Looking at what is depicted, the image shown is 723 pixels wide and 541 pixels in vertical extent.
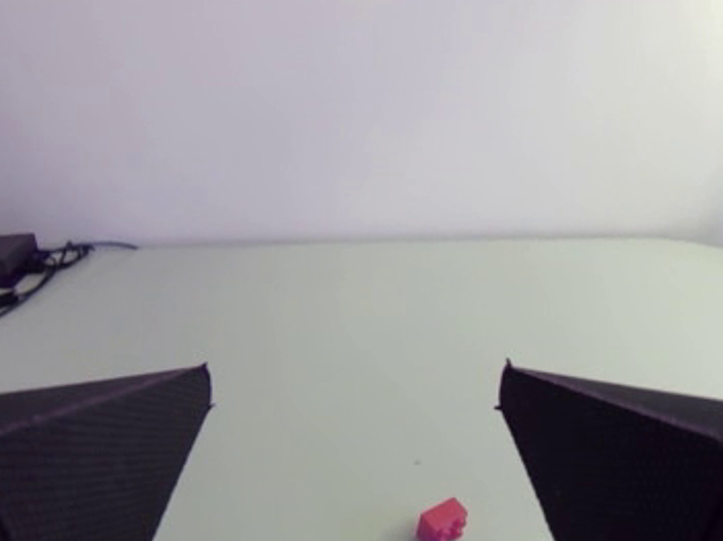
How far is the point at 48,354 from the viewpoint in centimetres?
50.0

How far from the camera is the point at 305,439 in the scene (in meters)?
0.419

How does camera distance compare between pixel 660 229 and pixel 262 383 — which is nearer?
pixel 262 383

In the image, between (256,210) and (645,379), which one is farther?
(256,210)

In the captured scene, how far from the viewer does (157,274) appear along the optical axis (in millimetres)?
703

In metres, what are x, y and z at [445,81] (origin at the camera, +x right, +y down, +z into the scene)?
(0.139, -0.307, 0.710)

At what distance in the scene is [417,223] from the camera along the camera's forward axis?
2.709ft

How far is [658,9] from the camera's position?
65.7 centimetres

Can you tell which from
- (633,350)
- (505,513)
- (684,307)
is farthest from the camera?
(684,307)

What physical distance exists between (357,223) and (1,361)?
61.4 cm

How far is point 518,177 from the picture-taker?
2.629ft

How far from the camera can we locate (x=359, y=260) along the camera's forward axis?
0.763 metres

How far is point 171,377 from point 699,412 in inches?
3.76

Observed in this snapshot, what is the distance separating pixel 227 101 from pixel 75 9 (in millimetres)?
326

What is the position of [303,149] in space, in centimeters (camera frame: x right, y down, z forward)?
(-9.4, -19.8, 74.4)

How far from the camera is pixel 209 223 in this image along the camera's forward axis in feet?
2.583

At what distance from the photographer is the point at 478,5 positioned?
65.1 centimetres

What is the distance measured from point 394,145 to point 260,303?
34.0 centimetres

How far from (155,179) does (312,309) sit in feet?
1.219

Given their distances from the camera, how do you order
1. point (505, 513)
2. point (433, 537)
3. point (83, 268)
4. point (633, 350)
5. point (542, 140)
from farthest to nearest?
point (542, 140) → point (83, 268) → point (633, 350) → point (505, 513) → point (433, 537)

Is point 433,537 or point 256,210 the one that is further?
point 256,210

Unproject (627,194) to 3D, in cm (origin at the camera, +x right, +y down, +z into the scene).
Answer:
(54.3, -15.1, 83.7)
